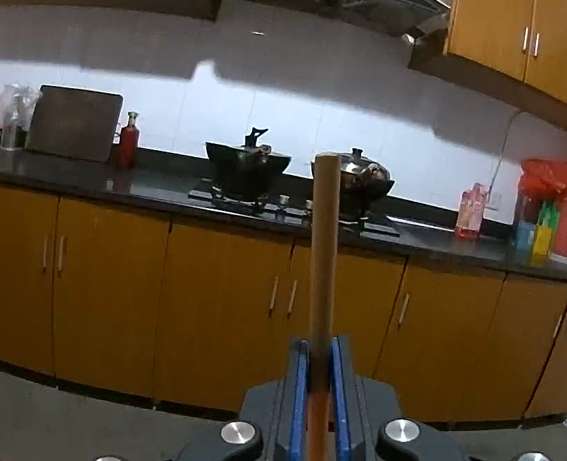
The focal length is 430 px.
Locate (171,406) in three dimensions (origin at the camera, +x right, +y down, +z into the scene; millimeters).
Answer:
(-413, 625, 1403)

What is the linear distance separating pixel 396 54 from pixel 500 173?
77.7cm

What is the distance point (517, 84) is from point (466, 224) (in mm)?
678

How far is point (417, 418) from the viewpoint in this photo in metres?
1.479

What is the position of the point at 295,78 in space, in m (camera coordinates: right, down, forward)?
(0.045, -0.645, 1.735)

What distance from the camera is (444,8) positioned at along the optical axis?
4.287ft

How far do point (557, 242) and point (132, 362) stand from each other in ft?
5.985

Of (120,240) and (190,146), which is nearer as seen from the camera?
(120,240)

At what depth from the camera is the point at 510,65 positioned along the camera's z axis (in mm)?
1438

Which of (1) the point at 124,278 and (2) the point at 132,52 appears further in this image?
(2) the point at 132,52

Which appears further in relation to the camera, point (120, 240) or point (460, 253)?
point (460, 253)

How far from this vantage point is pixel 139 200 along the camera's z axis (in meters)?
1.217

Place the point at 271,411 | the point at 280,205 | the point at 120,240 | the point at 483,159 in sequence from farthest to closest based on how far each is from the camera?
the point at 483,159 → the point at 280,205 → the point at 120,240 → the point at 271,411

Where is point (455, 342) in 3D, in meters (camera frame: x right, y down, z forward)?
(0.617, 0.405, 1.416)

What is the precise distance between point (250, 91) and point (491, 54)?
1000mm

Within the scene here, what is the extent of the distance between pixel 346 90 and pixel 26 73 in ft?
4.828

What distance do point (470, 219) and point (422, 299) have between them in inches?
25.76

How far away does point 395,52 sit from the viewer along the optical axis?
1.750 metres

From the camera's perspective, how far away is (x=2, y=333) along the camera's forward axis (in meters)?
1.255

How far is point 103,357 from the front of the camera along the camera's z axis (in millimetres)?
1308

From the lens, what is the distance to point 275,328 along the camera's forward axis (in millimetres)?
1337

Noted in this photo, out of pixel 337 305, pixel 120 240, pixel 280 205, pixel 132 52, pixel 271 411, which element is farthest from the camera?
pixel 132 52

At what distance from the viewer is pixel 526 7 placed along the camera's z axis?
139.0 centimetres
